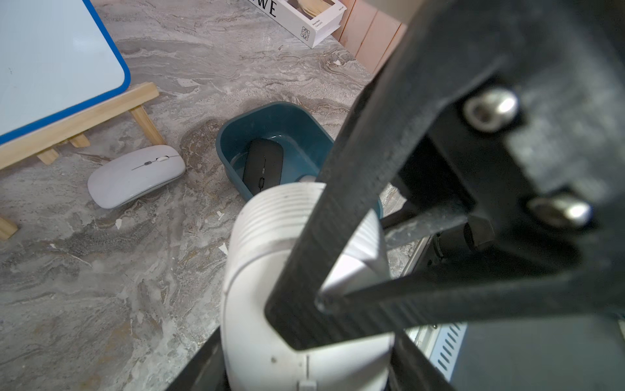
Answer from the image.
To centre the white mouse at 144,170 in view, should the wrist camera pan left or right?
Left
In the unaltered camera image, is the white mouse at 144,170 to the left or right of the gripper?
Left
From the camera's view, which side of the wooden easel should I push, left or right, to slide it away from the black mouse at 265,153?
Right
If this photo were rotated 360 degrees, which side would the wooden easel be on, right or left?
Left
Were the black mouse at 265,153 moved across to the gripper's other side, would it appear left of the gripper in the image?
No
